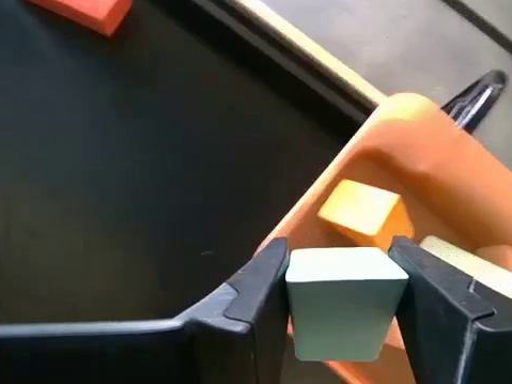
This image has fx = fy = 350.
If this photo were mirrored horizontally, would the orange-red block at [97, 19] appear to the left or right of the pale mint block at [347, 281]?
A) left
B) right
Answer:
B
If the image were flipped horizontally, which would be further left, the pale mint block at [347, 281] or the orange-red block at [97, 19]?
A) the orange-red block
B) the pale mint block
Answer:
B
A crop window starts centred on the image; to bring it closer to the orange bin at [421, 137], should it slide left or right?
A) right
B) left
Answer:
A
